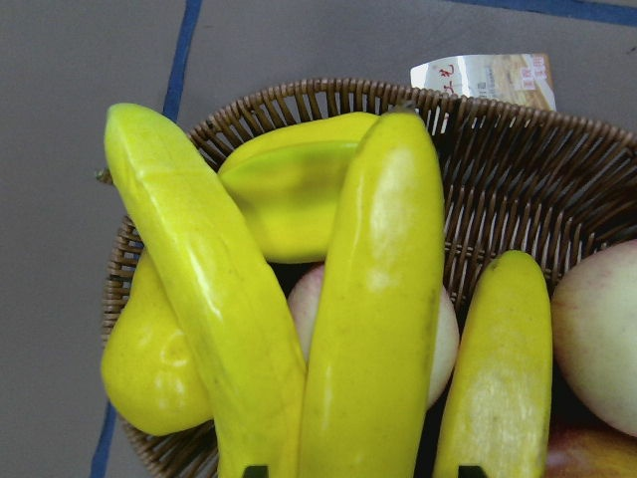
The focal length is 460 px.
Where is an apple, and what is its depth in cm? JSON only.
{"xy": [593, 301], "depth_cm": 17.8}
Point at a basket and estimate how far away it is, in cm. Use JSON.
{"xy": [540, 183], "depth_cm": 22.8}
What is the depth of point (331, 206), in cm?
18.8
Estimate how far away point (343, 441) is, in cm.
14.2
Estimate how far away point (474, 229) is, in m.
0.24
